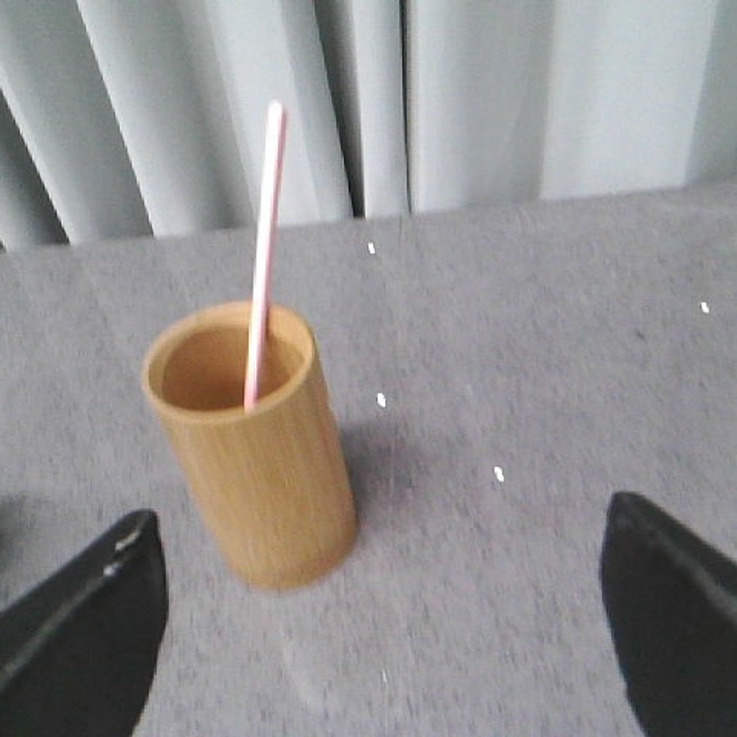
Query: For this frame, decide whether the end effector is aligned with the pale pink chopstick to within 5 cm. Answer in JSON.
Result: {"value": false}
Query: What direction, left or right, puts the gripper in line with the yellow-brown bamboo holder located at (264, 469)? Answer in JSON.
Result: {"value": "left"}
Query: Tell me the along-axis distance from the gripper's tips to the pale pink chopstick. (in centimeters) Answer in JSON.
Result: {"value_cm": 25.7}
